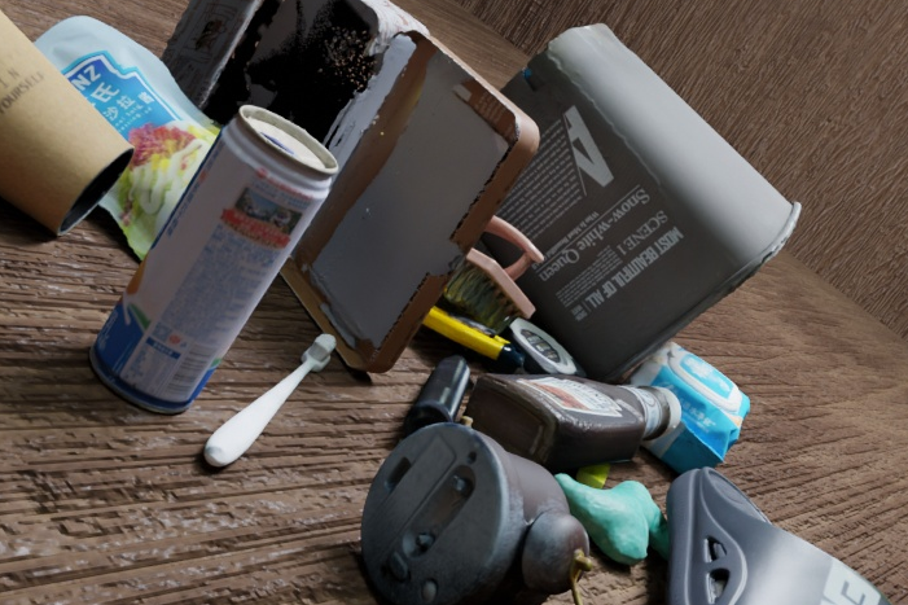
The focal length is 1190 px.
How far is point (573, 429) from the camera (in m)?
0.74
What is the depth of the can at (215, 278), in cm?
52.5
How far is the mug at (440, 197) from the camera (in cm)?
98.5
